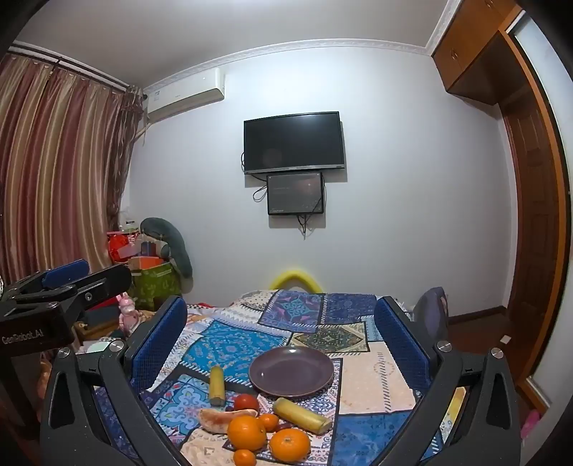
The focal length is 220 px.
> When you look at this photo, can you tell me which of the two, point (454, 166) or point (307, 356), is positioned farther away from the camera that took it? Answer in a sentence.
Comparing point (454, 166) with point (307, 356), the object at greater depth is point (454, 166).
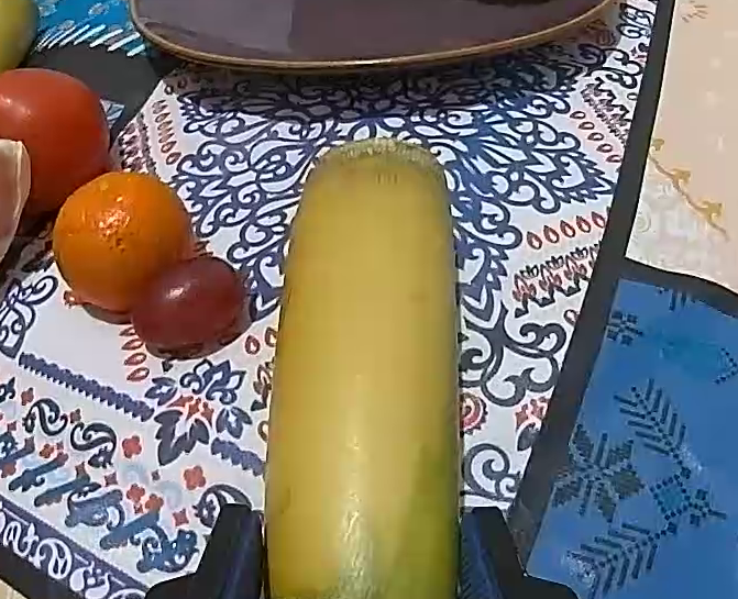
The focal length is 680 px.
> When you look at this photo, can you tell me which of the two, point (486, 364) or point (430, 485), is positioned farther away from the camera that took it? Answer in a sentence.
Comparing point (486, 364) with point (430, 485), the object at greater depth is point (486, 364).
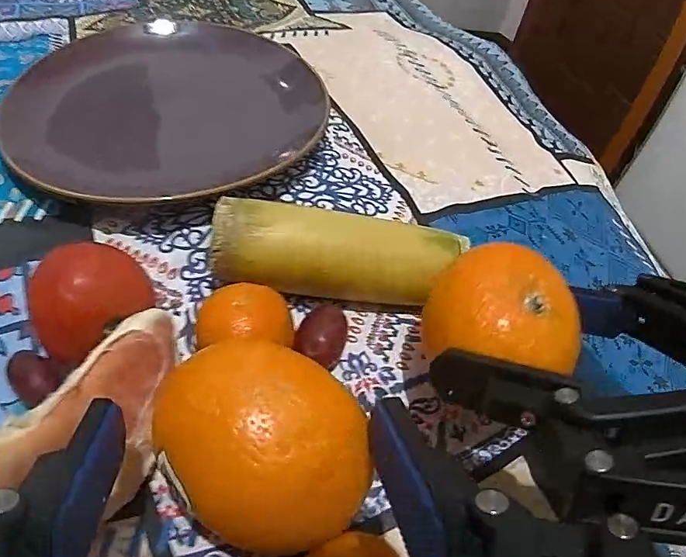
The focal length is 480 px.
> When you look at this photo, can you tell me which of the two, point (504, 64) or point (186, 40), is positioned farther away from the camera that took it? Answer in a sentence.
Comparing point (504, 64) with point (186, 40), the object at greater depth is point (504, 64).
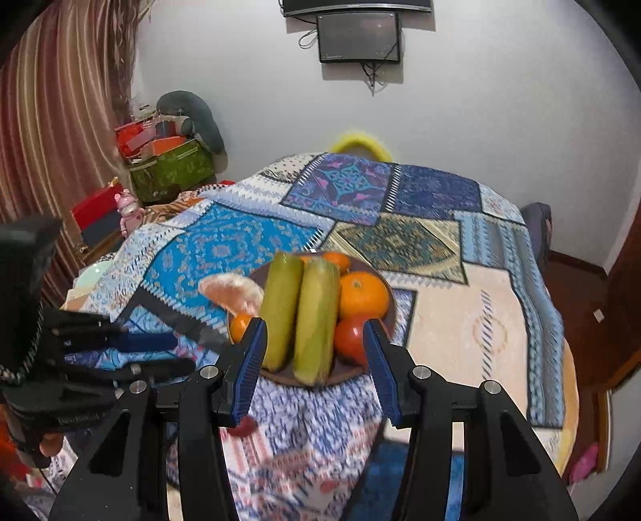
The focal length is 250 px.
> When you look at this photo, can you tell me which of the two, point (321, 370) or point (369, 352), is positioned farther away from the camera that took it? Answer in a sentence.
Comparing point (321, 370) with point (369, 352), the object at greater depth is point (321, 370).
